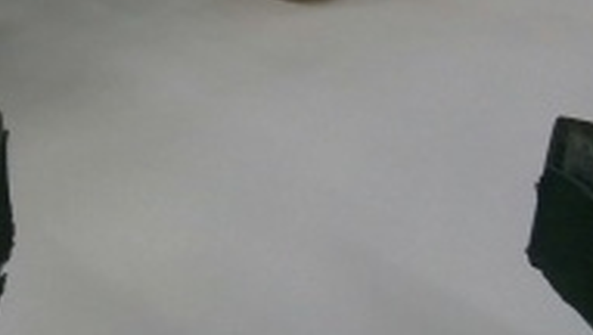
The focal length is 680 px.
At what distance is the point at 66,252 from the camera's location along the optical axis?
0.628ft

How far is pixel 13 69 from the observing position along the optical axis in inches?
10.02

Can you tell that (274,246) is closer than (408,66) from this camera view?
Yes

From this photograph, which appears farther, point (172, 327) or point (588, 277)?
point (172, 327)

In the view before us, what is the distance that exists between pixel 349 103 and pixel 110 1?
0.410 ft

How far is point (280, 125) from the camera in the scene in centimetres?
23.5

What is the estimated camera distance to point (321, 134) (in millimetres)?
232

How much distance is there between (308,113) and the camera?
240 millimetres

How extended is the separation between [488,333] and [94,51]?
0.585 ft

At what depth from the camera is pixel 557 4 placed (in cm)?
29.6

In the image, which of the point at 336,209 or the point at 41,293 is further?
the point at 336,209

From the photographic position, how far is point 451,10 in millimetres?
292

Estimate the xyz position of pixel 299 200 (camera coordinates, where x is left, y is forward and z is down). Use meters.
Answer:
(0.000, 0.210, 0.010)

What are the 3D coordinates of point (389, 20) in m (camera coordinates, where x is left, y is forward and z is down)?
(-0.038, 0.285, -0.062)

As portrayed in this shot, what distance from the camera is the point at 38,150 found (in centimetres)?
22.2

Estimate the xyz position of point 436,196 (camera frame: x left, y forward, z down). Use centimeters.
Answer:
(-4.1, 21.3, 0.9)

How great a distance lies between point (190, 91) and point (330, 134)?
5.5 centimetres

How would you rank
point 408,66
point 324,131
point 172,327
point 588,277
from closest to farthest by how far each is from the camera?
point 588,277, point 172,327, point 324,131, point 408,66

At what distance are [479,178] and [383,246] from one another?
4.2cm

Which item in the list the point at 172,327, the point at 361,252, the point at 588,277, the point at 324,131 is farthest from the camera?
the point at 324,131

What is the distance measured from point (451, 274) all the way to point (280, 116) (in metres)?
0.08

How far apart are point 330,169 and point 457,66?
0.249 feet

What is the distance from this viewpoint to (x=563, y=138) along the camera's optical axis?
0.308ft
